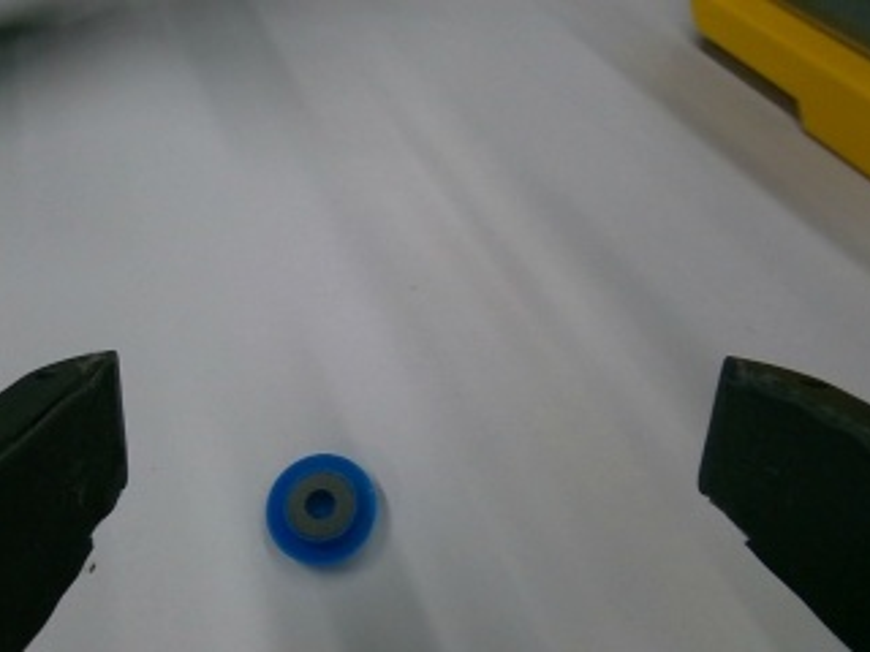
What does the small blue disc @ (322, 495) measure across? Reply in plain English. My estimate is 2.9 cm.
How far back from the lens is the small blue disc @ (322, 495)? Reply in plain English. 16.0 cm, roughly.
